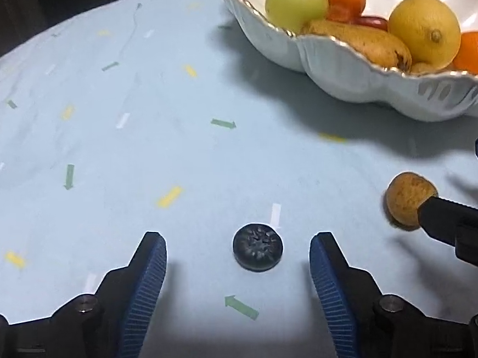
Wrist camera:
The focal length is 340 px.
Slicing the image top to bottom at a point between the dark blueberry and the longan, would the dark blueberry be in the left or right half?
Left.
To pass between the dark blueberry and the longan without going around either, which side of the dark blueberry should the fingers skim past, right or left?
Right.
